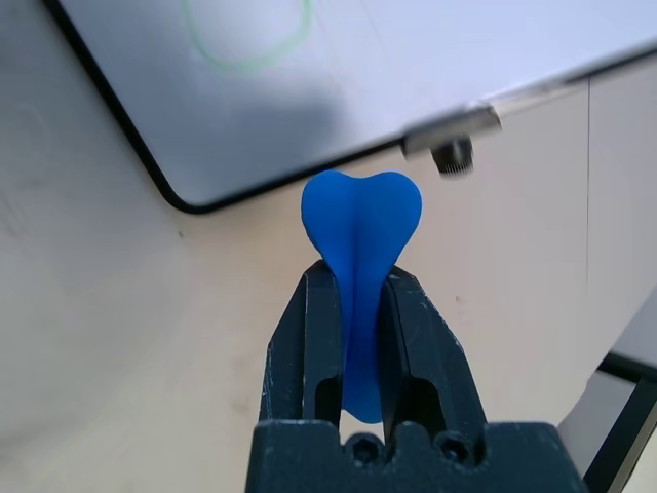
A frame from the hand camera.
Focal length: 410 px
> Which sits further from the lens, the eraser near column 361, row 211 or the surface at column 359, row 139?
surface at column 359, row 139
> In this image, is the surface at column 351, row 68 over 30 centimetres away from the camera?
no
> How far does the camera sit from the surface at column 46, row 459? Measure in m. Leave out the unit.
0.143
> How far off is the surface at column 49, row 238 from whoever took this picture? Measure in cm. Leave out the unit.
13.5
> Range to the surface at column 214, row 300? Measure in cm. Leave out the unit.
17.2
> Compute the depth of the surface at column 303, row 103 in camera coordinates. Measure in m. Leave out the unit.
0.137
